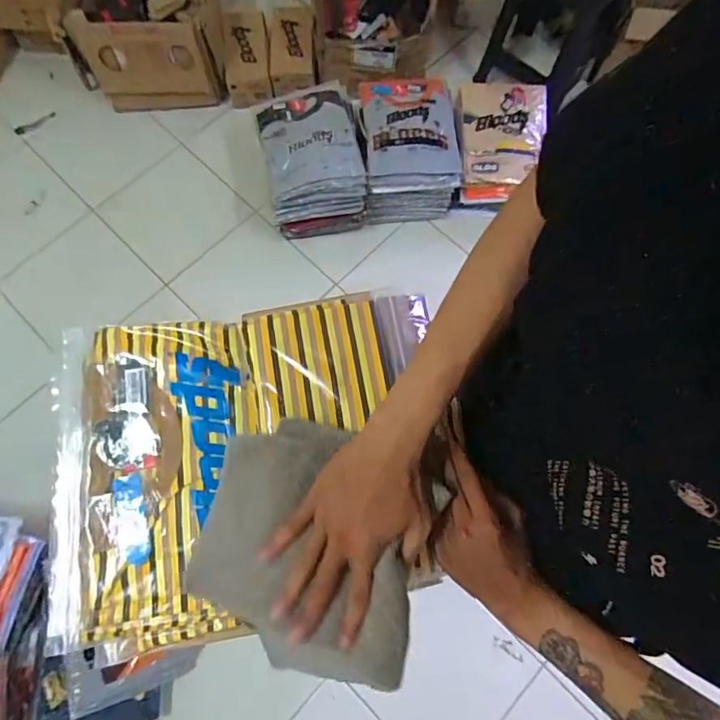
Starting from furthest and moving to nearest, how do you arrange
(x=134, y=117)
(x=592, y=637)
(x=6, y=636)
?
(x=134, y=117) > (x=6, y=636) > (x=592, y=637)

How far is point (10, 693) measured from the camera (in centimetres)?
118.5

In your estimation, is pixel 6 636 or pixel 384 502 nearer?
pixel 384 502

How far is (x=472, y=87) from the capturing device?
5.005ft

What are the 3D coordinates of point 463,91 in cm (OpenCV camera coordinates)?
(32.8, -85.3, 152.1)

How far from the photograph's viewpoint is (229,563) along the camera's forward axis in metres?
0.433

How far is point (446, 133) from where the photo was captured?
146.0 centimetres

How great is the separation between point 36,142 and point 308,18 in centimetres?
112.0

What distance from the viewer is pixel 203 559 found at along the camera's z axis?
1.446 feet

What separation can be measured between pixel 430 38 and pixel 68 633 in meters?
1.907

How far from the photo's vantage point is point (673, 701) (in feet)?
1.166

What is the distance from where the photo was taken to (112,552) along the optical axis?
0.447 metres

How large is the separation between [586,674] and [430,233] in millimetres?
1401

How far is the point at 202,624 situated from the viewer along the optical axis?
0.442 m

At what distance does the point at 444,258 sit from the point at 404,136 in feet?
1.330

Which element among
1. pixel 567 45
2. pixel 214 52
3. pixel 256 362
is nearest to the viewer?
pixel 256 362

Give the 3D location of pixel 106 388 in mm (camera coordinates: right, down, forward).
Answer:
(-259, 29, 490)

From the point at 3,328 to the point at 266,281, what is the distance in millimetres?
935

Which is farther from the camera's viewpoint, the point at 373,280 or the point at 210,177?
the point at 210,177

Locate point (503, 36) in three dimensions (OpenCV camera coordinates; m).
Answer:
(0.477, -1.080, 1.598)

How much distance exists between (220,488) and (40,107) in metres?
1.999

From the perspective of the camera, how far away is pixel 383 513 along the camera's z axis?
40.0 cm

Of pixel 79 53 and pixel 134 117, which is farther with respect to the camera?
pixel 134 117
